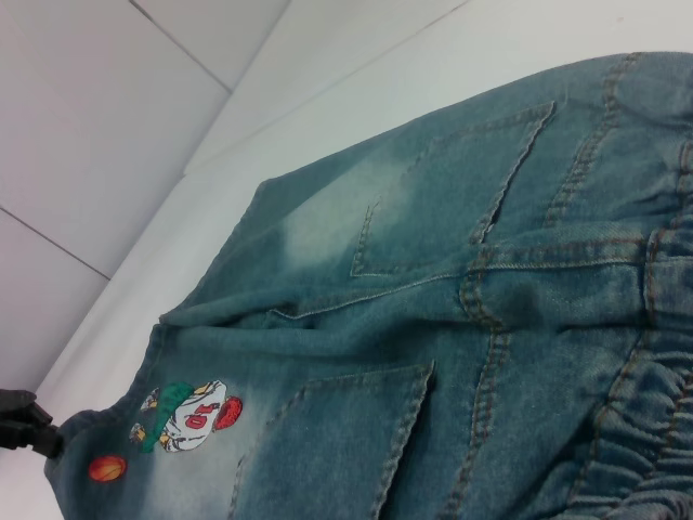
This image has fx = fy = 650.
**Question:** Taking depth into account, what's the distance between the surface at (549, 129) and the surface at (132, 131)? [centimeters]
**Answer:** 80.9 centimeters.

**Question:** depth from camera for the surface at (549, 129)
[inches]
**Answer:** 14.4 inches.

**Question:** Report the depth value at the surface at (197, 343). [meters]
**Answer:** 0.541 meters.

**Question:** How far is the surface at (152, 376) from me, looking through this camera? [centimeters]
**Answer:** 59.6 centimeters.

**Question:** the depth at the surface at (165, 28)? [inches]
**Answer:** 42.2 inches.

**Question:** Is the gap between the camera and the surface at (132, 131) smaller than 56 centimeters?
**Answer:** No.

